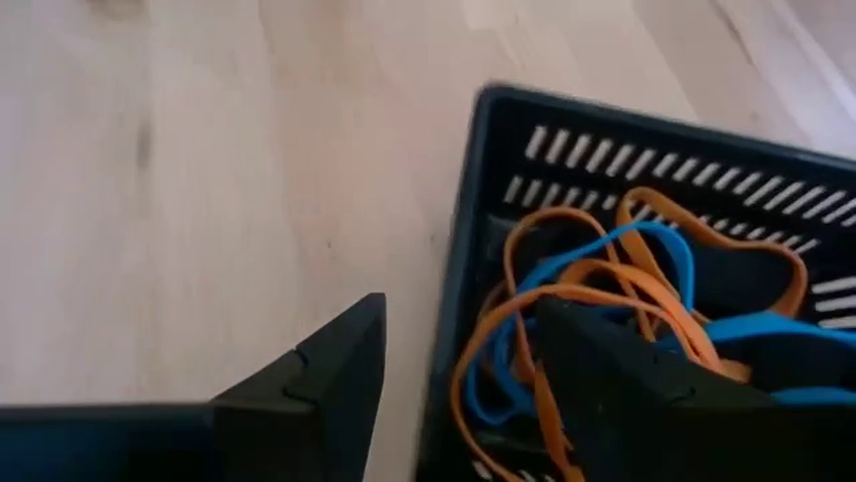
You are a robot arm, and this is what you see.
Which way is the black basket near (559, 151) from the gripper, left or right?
right
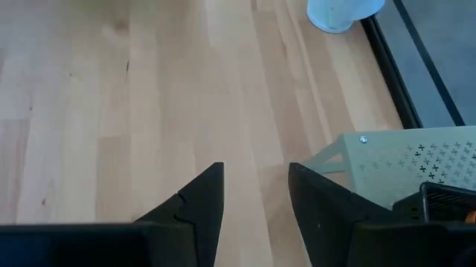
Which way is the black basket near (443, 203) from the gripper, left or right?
right
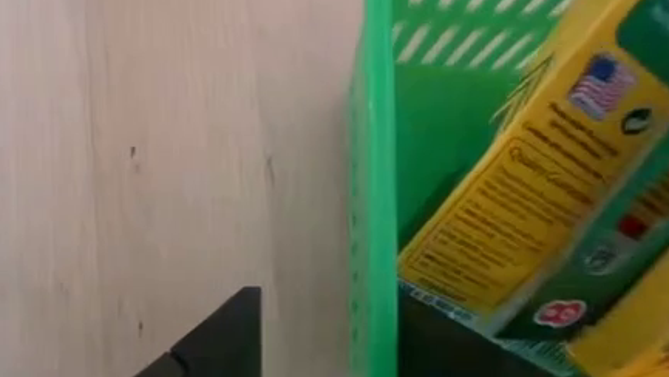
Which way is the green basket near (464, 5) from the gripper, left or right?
right
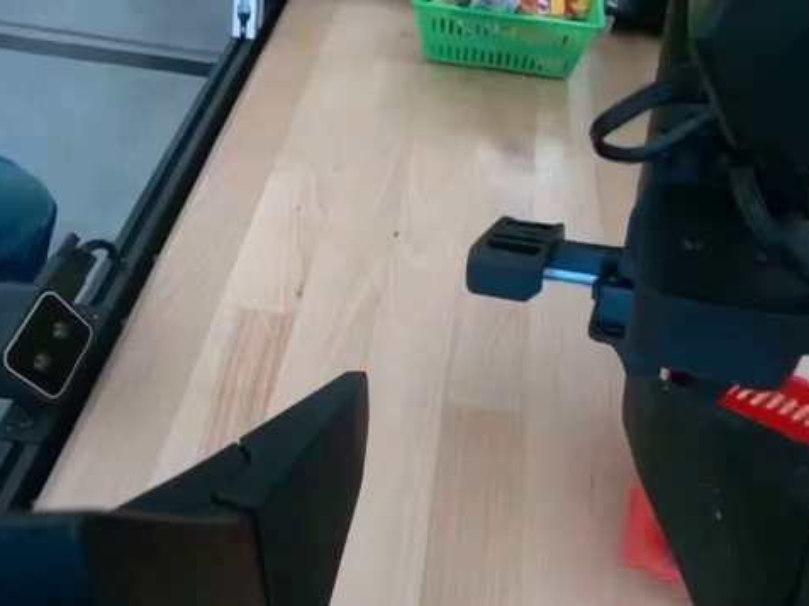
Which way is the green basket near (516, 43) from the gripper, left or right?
right
